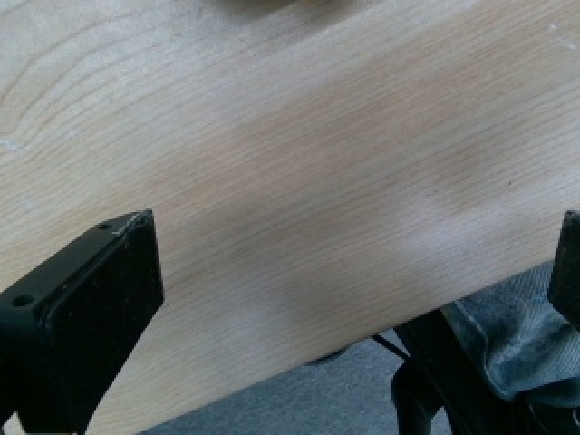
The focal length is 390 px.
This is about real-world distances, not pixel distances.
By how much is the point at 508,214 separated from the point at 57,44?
0.135 metres

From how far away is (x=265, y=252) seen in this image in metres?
0.121

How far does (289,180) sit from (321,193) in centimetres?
1.0

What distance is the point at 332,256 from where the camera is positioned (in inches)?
4.71

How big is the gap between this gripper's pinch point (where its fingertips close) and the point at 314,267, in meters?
0.019

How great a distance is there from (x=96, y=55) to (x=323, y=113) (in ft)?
0.207

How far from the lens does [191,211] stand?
11.9 cm

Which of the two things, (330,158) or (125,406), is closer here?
(330,158)

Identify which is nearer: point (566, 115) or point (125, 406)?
point (566, 115)

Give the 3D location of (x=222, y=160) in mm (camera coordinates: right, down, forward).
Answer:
(-19, -16, 114)

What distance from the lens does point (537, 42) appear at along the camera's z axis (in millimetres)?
99

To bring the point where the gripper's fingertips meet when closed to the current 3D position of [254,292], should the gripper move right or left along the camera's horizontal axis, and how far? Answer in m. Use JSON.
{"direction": "left", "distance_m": 0.028}

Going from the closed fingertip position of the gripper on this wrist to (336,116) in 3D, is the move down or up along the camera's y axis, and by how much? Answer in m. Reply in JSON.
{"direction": "up", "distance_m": 0.030}

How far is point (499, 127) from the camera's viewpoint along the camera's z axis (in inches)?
4.16

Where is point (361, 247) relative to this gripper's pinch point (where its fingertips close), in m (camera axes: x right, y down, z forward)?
(0.005, 0.007, 0.008)

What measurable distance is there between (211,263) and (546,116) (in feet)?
0.347

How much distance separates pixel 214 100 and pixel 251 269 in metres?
0.051

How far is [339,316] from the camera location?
0.125 metres

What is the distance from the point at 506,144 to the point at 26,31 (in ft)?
0.440

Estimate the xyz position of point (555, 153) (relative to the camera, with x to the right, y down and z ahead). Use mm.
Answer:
(75, -18, 106)

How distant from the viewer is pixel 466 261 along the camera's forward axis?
0.383ft

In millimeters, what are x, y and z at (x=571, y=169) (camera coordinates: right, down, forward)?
(80, -14, 107)

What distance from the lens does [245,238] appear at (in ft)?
0.395

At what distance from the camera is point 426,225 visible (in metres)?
0.115

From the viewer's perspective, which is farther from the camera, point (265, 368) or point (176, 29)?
point (265, 368)
